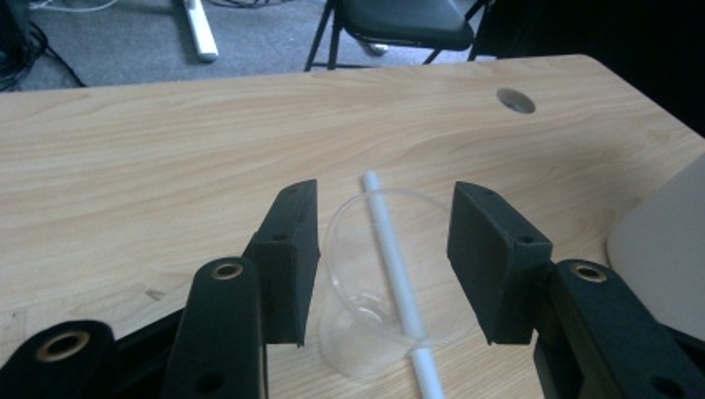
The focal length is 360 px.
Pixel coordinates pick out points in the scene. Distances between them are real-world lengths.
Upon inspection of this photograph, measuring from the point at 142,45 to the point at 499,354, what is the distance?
155.7 cm

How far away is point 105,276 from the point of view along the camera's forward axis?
0.207 metres

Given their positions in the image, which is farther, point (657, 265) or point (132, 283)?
point (657, 265)

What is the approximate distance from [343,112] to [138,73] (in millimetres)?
1190

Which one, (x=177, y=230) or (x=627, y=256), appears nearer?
(x=177, y=230)

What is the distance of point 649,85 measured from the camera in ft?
3.762

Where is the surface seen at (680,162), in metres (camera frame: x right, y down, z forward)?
(0.388, -0.045, 0.423)

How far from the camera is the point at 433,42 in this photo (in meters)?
0.917

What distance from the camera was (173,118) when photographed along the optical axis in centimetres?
29.7

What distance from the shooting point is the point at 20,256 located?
0.205 metres

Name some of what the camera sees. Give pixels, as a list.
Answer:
- clear cup (378, 281)

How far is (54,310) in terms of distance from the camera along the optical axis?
0.628 ft

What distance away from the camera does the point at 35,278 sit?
7.85 inches

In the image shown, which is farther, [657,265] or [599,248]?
[599,248]

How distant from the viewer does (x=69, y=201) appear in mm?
232

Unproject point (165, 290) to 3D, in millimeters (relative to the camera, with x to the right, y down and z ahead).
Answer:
(-109, 53, 210)

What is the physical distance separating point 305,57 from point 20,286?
144.9 centimetres

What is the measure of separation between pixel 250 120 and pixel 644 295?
33.8 cm
